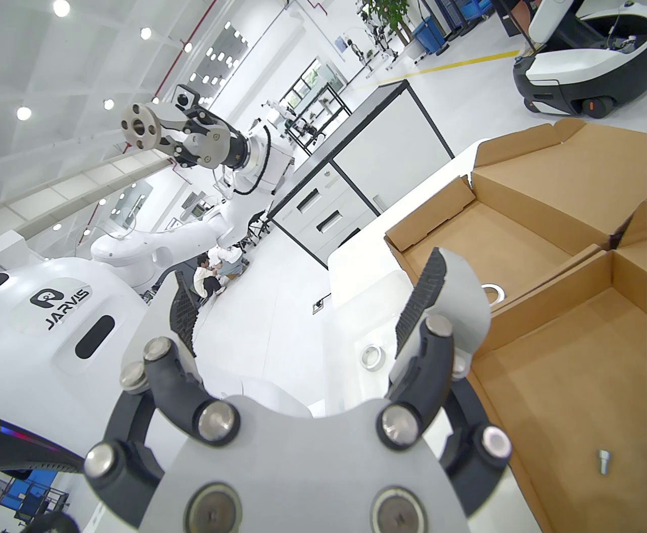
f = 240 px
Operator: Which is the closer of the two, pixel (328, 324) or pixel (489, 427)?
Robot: pixel (489, 427)
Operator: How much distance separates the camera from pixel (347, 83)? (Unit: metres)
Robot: 5.253 metres
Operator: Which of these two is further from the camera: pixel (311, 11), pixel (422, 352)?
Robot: pixel (311, 11)
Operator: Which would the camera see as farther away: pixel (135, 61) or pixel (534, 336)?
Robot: pixel (135, 61)
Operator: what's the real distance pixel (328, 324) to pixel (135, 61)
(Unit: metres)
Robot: 6.234 metres
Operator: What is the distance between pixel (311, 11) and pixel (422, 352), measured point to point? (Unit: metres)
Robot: 6.951 metres
